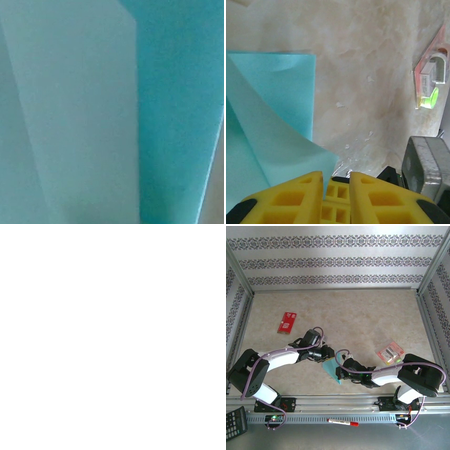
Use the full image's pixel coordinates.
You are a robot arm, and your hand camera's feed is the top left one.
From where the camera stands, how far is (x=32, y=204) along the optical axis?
0.354 ft

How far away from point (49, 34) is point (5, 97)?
0.02 meters

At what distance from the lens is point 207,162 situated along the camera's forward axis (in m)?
0.09

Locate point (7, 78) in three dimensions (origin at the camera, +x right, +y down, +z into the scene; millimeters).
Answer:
(-30, -10, 118)

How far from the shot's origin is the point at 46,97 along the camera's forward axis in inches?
4.32

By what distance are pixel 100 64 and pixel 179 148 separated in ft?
0.10

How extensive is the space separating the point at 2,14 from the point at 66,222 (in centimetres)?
6.4

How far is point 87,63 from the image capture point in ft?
0.34

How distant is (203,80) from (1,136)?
0.197 feet

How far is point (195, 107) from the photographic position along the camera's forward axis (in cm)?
8.8

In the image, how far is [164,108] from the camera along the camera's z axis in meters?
0.09

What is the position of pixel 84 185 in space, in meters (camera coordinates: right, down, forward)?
(-0.007, 0.018, 0.101)

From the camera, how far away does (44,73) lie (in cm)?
11.1

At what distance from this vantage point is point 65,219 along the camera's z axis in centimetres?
10.2

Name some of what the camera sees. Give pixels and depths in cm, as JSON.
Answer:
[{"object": "sheet", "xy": [160, 17], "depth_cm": 9.4}]
